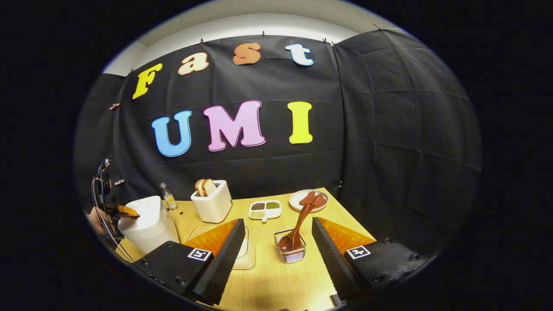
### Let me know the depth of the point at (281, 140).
Its depth is about 82.3cm.

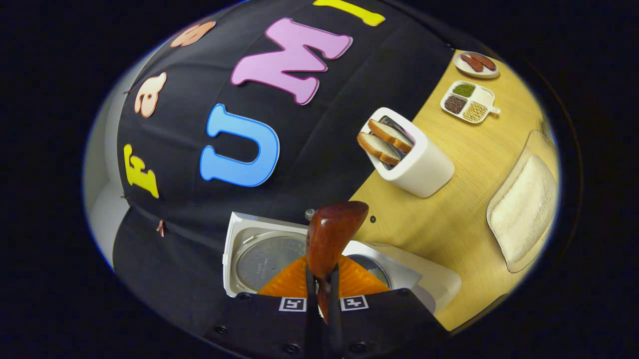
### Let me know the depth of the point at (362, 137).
Its depth is about 31.5cm.

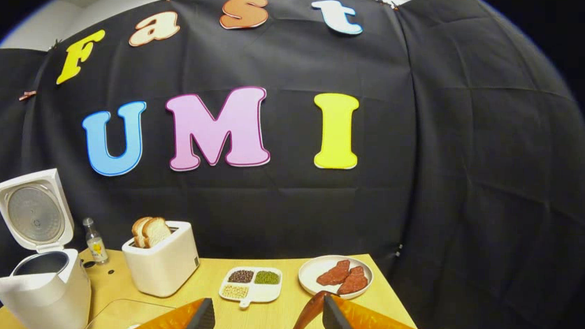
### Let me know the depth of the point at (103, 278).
Its depth is about 40.8cm.

